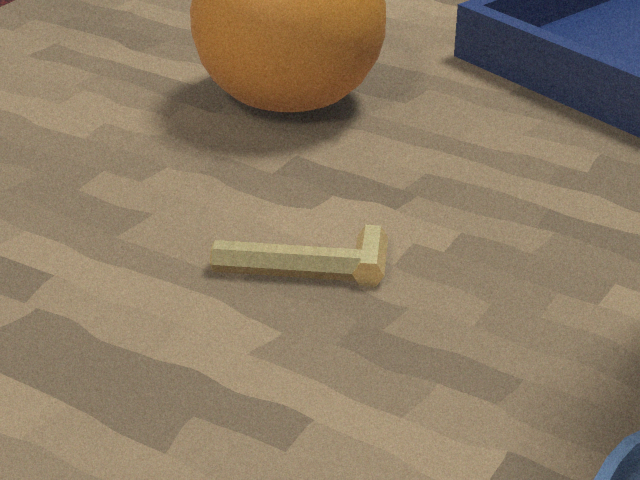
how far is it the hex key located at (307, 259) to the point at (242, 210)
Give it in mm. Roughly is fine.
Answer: The point at (242, 210) lies at a distance from the hex key located at (307, 259) of about 42 mm.
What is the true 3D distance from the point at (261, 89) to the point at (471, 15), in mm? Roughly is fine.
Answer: The direct distance between the point at (261, 89) and the point at (471, 15) works out to 98 mm.
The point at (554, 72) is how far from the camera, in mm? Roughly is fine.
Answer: Measured from the camera, the point at (554, 72) is 426 mm away.
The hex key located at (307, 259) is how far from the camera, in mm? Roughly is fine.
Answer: The hex key located at (307, 259) lies at roughly 331 mm from the camera.
